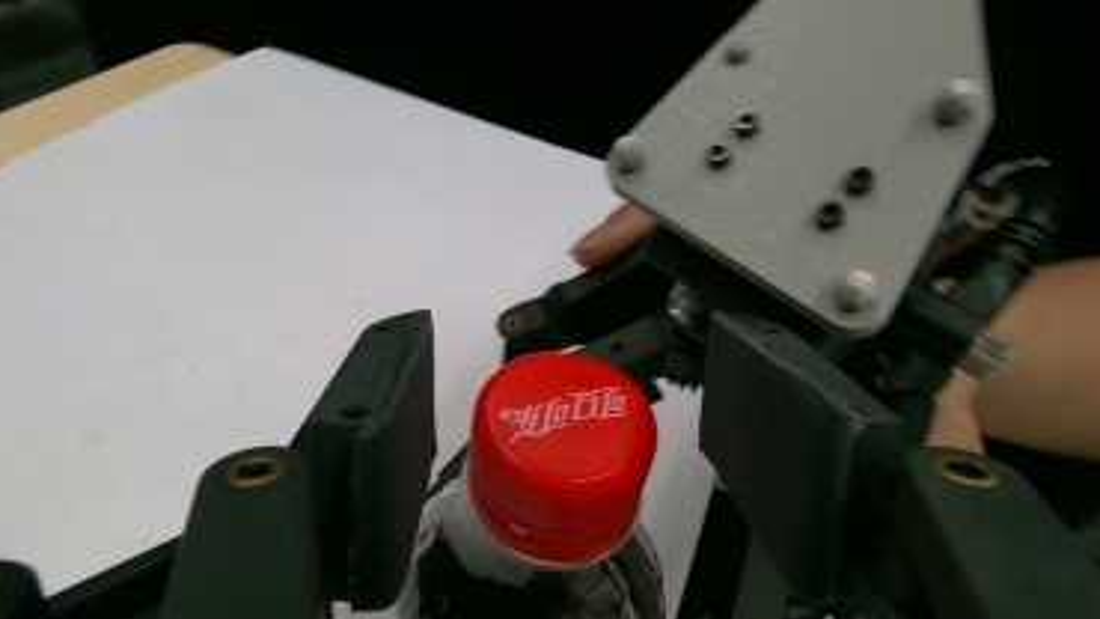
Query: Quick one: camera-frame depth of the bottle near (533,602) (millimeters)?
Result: 121
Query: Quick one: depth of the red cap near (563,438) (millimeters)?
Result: 102
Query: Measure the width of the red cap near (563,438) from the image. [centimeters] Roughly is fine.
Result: 3
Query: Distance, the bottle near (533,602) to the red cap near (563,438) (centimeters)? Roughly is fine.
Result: 4
